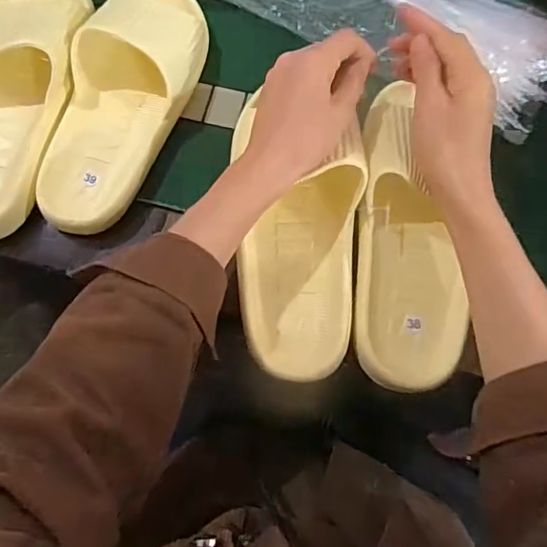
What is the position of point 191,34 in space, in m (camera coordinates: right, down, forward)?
(-0.072, -0.211, 0.418)

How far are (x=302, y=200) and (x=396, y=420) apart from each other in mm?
217

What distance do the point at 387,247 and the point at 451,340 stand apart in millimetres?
80

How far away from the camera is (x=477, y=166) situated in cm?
34.6

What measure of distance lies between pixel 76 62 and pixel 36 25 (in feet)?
0.159

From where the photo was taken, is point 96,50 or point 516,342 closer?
point 516,342

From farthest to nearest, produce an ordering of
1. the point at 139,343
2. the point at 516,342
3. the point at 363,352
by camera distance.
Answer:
the point at 363,352, the point at 516,342, the point at 139,343

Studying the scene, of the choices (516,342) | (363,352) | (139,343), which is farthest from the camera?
(363,352)

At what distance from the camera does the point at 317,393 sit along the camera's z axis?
49.9cm

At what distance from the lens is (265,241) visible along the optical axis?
0.401 m

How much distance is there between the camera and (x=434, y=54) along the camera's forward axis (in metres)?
0.355

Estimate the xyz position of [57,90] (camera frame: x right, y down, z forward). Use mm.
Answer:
(-184, -158, 408)

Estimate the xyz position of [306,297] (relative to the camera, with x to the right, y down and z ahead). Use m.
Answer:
(0.023, 0.012, 0.391)

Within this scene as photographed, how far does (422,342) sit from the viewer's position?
0.391 m

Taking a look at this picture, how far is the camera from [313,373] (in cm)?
37.5

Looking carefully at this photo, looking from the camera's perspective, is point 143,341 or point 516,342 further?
point 516,342

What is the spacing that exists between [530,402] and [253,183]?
8.32 inches

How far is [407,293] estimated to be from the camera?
0.402 meters

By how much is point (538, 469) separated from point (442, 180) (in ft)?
0.581

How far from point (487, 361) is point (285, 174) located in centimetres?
17.8

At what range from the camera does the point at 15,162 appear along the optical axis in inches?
15.87

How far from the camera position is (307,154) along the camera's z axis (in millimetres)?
349
